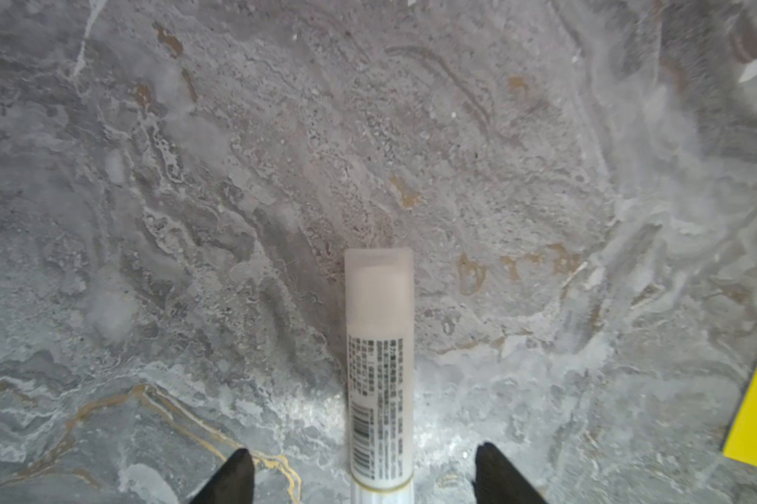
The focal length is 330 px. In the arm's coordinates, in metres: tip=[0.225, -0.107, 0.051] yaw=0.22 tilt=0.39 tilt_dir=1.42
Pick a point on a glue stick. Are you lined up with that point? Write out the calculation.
Glue stick: pixel (378, 370)
Spot straight below the gripper: (350, 421)
Error right in the picture ≈ 0.009 m
Error up in the picture ≈ 0.019 m
Picture right, in the arm's axes = (cos(yaw), sin(yaw)) = (cos(0.22), sin(0.22)) = (0.976, 0.218)
Picture up, in the arm's axes = (-sin(yaw), cos(yaw)) = (-0.218, 0.976)
Move = error right · picture right + error up · picture up = 0.009 · (0.976, 0.218) + 0.019 · (-0.218, 0.976) = (0.005, 0.021) m
New position = tip + move = (0.225, -0.107) + (0.005, 0.021) = (0.230, -0.086) m
Length of the move = √(0.005² + 0.021²) = 0.022 m
Lined up (within 0.02 m)? 0.022 ≥ 0.02, so no
